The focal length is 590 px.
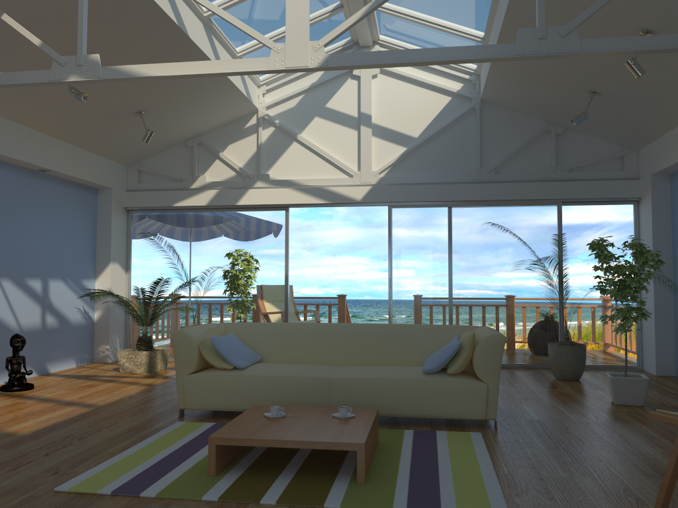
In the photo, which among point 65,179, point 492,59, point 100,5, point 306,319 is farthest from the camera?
point 306,319

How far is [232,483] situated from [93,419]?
1910mm

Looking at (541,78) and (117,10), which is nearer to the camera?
(117,10)

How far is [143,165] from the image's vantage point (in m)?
7.83

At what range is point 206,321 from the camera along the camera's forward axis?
7613 mm

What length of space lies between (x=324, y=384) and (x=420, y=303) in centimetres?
324

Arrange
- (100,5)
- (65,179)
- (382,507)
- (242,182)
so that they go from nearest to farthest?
(382,507), (100,5), (65,179), (242,182)

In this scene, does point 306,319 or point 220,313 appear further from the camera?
point 306,319

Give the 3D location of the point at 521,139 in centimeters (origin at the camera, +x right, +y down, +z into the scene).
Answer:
(221, -139, 712)

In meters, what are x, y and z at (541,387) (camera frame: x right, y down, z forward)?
(1.94, 1.28, 5.61)

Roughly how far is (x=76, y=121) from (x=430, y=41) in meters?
4.03

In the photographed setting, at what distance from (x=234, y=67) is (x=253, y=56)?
142 inches

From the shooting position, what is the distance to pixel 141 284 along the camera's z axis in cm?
777

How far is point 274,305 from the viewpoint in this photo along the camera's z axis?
7.49 meters

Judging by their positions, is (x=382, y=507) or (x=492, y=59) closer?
(x=382, y=507)

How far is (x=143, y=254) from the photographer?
7.79 m

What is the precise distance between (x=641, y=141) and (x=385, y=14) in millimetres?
3192

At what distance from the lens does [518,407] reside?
4.73 m

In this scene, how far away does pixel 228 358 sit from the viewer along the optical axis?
4.31 meters

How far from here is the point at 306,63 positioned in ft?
11.2

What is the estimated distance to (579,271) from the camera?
6968 mm

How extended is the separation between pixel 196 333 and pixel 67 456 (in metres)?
1.33

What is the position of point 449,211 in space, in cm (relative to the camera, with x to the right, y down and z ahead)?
(136, -51, 718)
